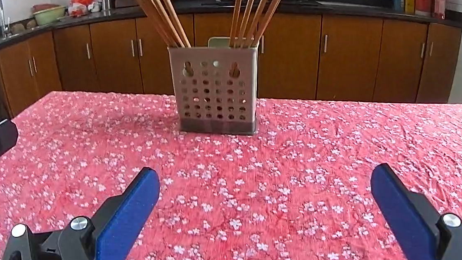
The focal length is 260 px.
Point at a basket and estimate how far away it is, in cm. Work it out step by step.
Location: (214, 82)
Edge pixels: (174, 90), (256, 91)
Size in the image = √((256 − 174)² + (91 − 90)²) = 82 px
True size ≈ 13.0 cm
Depth = focal length × true size / size in the image = 260 × 13.0 / 82 = 41.2 cm
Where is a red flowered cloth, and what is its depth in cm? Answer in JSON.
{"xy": [265, 252], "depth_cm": 21.1}
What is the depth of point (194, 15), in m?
1.41
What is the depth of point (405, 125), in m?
0.45
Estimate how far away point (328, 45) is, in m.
1.53
